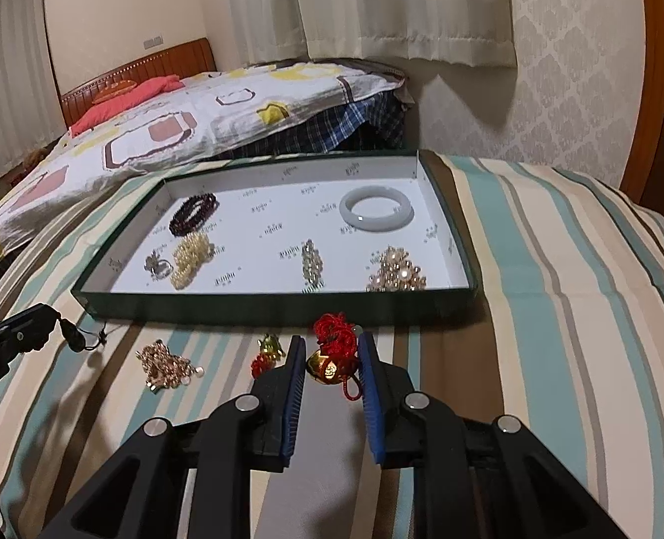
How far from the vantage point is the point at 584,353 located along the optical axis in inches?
5.92

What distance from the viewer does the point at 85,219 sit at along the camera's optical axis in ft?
1.288

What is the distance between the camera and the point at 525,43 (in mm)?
468

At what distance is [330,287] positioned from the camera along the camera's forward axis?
22.4 cm

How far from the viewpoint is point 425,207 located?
28.8 cm

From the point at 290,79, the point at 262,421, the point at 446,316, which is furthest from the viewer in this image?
the point at 290,79

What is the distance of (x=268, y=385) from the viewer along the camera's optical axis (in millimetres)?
86

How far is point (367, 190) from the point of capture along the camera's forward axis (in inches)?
12.03

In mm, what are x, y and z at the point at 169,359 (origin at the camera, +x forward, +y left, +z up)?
(183, 113, -63)

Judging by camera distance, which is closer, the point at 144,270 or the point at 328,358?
the point at 328,358

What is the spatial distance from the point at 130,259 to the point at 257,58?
1.431 meters

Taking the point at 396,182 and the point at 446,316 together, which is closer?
the point at 446,316

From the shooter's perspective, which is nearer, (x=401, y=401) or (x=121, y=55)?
(x=401, y=401)

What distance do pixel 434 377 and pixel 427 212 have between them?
0.171 metres

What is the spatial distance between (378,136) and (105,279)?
89.9cm

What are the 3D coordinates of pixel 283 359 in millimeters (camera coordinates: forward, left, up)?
(184, 30, -57)

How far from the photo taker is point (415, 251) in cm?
24.3

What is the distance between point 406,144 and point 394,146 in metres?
0.061

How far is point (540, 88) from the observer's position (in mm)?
513

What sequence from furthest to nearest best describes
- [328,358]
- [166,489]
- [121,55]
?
[121,55]
[328,358]
[166,489]

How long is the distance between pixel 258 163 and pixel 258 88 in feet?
2.081

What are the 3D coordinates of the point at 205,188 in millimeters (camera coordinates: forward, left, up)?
(357, 163, 105)

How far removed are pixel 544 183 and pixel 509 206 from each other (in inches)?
4.19
